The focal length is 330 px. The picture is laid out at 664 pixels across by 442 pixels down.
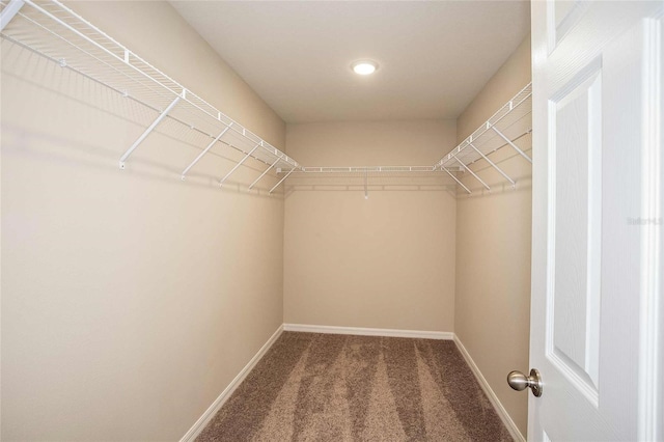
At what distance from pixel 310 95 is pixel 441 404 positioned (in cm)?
260

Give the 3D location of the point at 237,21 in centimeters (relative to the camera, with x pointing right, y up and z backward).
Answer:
(-51, 107, -177)

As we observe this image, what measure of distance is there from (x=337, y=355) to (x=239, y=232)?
1.49 meters

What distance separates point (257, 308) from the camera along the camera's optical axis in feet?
9.67

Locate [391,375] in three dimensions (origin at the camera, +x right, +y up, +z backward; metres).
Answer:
(0.49, -1.25, -2.68)

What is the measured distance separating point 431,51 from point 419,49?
84 mm

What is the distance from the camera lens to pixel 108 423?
132 cm

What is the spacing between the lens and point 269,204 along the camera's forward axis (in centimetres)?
322

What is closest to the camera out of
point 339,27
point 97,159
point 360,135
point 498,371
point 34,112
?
point 34,112

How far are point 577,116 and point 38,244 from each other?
1.49 meters

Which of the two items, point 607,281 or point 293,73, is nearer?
point 607,281

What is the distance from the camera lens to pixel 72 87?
3.75 ft

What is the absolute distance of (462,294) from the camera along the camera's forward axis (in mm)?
3229

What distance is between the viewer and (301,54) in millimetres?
2123

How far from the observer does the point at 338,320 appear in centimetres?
368

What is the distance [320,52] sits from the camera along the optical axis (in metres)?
2.09

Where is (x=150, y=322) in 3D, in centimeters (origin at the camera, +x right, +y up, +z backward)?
(-86, -48, -156)

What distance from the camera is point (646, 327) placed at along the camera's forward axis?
477mm

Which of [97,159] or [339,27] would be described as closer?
[97,159]

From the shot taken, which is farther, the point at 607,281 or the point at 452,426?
the point at 452,426

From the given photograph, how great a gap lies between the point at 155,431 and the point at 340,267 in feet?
7.69

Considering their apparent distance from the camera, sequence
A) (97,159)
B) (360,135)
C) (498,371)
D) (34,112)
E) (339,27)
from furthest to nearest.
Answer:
(360,135)
(498,371)
(339,27)
(97,159)
(34,112)

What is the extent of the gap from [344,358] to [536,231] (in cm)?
251
